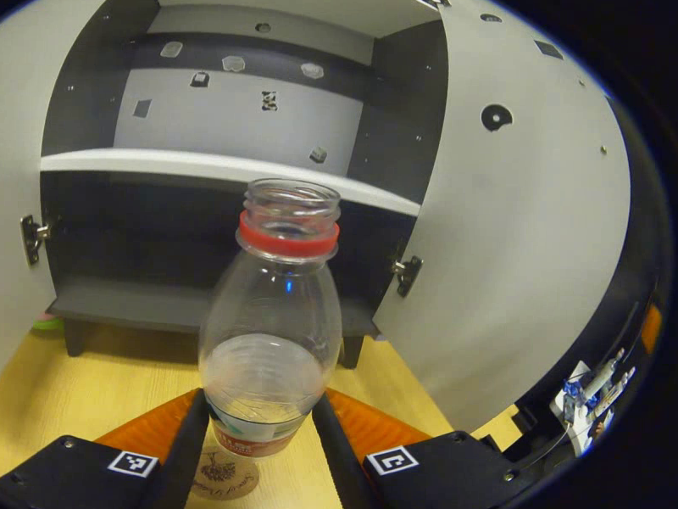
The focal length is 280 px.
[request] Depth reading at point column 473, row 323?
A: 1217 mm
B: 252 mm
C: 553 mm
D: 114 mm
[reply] B
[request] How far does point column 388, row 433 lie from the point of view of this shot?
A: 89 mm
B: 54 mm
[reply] A
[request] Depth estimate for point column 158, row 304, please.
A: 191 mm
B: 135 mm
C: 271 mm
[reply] C
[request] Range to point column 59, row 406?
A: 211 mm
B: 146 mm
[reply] B
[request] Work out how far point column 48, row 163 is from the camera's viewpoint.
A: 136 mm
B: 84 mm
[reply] A
